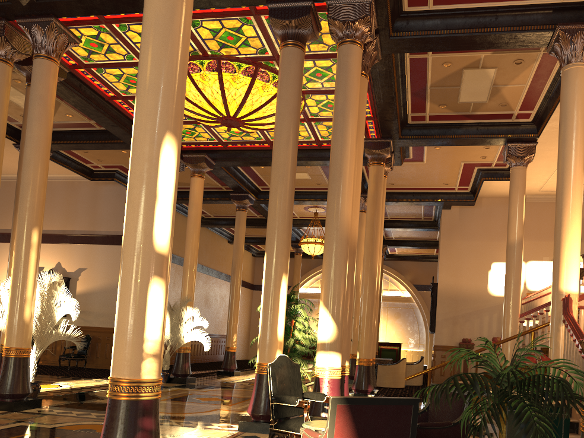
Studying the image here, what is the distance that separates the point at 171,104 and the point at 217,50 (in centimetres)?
609

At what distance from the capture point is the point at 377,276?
484 inches

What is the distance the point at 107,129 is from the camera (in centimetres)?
1294

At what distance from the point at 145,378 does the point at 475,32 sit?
6.97m

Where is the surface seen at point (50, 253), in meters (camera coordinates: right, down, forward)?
(-7.99, 1.19, 17.85)

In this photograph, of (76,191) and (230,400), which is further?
(76,191)

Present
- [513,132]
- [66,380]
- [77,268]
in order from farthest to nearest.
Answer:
[77,268] > [66,380] > [513,132]

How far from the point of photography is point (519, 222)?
11.3 meters

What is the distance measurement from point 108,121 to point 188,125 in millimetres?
1737

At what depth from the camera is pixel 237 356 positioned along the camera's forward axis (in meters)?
27.5

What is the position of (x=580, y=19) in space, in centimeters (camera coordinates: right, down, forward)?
(408, -280, 769)

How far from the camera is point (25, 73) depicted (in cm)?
985

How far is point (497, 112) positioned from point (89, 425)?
950 cm

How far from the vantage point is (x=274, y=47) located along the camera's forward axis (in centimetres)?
944

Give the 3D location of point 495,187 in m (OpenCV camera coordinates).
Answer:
(6.33, -0.98, 16.08)

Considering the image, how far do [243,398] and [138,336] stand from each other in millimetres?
7167

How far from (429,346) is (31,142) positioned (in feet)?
74.8

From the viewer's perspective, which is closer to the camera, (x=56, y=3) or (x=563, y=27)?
(x=563, y=27)

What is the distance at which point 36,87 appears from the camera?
28.4ft

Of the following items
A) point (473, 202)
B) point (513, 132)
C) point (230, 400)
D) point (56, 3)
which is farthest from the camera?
point (473, 202)

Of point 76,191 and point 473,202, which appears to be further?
point 76,191

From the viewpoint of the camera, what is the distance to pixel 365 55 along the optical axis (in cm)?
836

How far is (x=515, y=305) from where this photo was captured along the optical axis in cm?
1087
